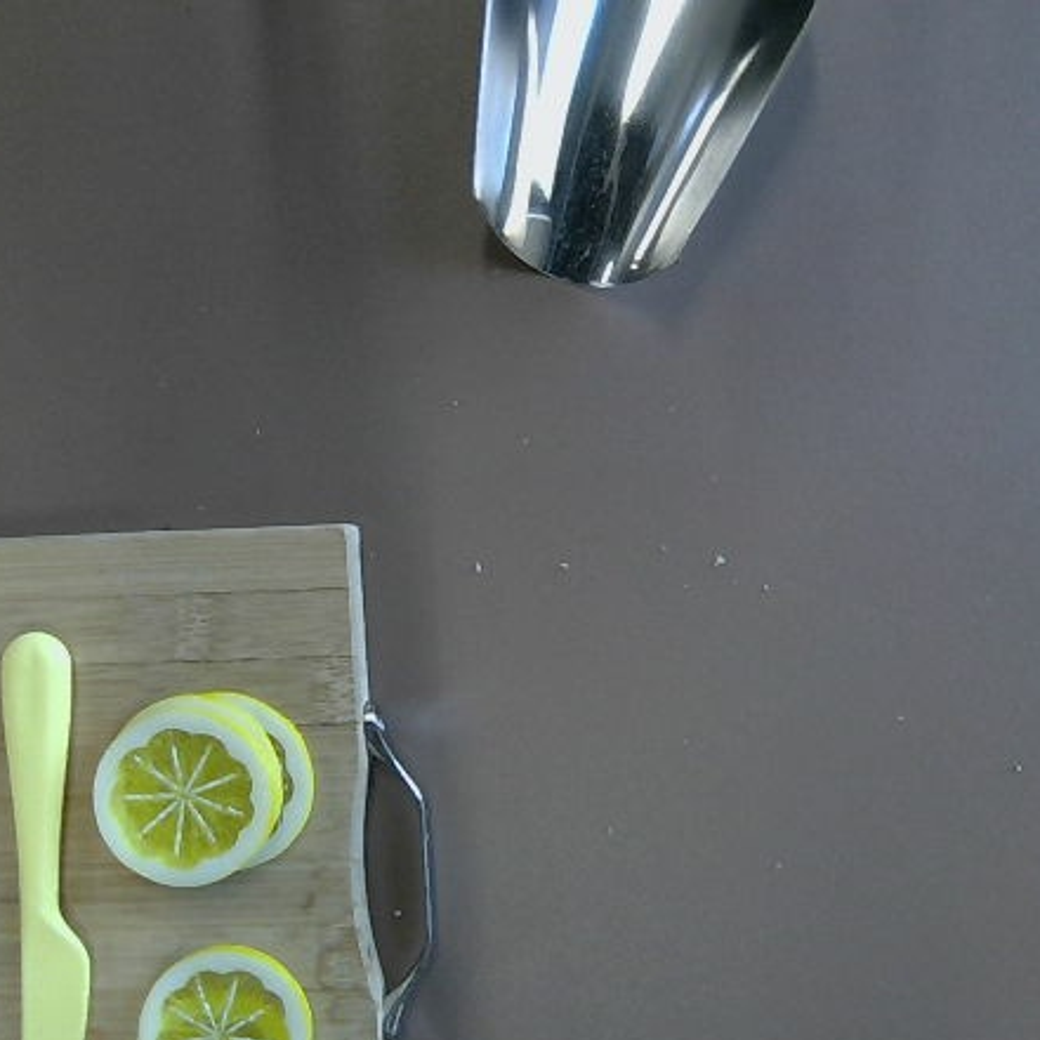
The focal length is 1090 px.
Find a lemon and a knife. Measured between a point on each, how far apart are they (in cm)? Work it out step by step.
Lemon: pixel (227, 1019), depth ≈ 35.9 cm
Knife: pixel (38, 661), depth ≈ 35.2 cm
Gap in the image plane ≈ 13.3 cm
Depth gap = 35.9 - 35.2 = 0.7 cm
Distance = √(gap in the image plane² + depth gap²) = √(13.3² + 0.7²) = 13.3 cm
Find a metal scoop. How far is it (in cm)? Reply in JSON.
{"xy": [619, 104], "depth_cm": 33.6}
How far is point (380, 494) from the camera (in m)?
0.369
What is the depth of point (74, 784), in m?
0.361
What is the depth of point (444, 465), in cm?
36.8
